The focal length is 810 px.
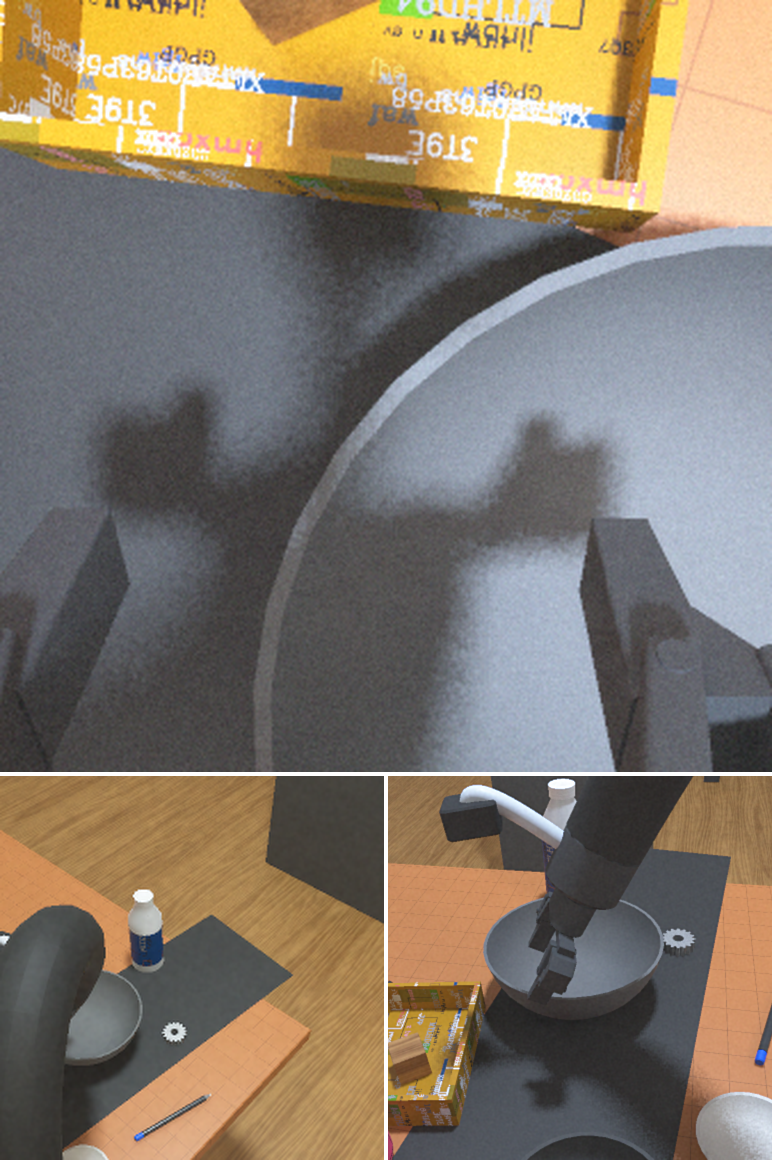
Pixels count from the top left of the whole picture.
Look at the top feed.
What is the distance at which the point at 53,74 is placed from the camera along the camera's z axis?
19.2 centimetres

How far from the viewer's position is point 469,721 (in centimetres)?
19.0

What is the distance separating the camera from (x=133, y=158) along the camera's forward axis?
17.7 cm

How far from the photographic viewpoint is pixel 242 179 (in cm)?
18.6

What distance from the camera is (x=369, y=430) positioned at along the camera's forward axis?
0.448 feet

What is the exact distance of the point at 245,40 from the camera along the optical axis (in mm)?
196

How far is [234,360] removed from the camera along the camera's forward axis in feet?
0.672

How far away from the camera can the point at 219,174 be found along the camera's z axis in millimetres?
183

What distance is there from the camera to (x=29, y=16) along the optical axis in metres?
0.181
